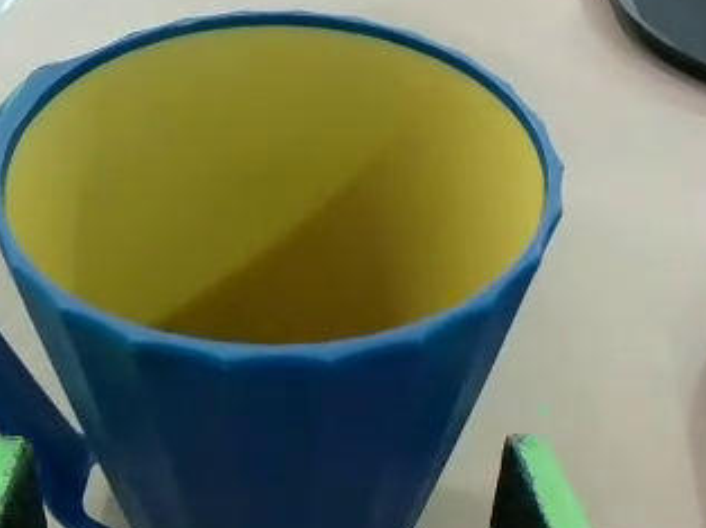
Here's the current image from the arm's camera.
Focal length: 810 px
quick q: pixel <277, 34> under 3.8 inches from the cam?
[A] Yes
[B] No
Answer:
B
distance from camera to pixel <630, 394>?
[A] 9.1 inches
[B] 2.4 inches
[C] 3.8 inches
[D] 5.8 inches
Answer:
A
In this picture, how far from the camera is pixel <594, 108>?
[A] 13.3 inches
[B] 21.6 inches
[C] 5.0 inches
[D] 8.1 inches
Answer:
A
